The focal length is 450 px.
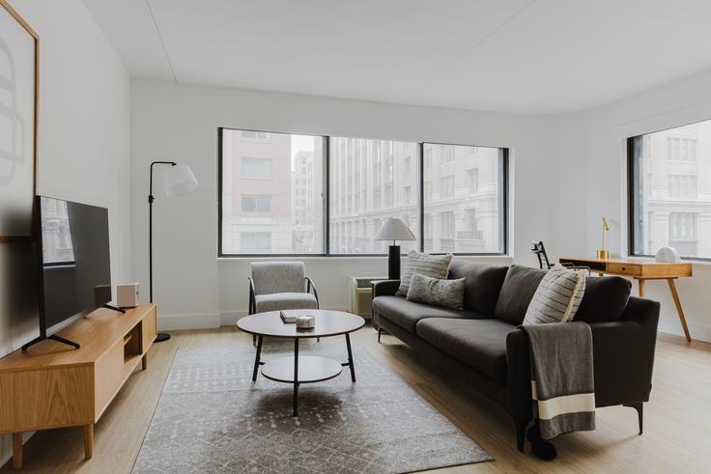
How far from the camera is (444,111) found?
5.91 m

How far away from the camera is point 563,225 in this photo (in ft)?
20.3

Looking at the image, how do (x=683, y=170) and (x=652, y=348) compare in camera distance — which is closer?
(x=652, y=348)

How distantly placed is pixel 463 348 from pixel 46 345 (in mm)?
2227

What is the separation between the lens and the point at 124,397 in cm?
290

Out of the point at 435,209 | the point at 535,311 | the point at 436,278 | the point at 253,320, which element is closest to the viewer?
the point at 535,311

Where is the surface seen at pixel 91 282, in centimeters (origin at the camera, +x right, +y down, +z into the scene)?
(-166, 28, 280)

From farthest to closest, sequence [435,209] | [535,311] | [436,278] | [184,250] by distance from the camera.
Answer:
1. [435,209]
2. [184,250]
3. [436,278]
4. [535,311]

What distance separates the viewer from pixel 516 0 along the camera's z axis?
10.4 ft

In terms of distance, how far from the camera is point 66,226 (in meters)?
2.46

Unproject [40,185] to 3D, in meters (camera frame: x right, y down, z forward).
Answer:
(-1.79, -0.29, 2.53)

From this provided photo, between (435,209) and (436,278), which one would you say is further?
(435,209)

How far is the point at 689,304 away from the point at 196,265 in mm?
5275

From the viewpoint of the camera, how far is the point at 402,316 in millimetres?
3592

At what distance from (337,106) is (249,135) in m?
1.12

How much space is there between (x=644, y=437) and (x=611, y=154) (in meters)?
4.25

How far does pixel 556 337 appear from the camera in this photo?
2195 mm

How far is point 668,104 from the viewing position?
489 centimetres

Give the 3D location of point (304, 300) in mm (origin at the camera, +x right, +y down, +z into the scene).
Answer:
(-482, 606, 4238)

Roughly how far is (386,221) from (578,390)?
2.99 metres

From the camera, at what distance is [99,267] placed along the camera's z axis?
2.98 m

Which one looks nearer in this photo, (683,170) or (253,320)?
(253,320)

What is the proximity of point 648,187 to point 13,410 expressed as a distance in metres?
6.16
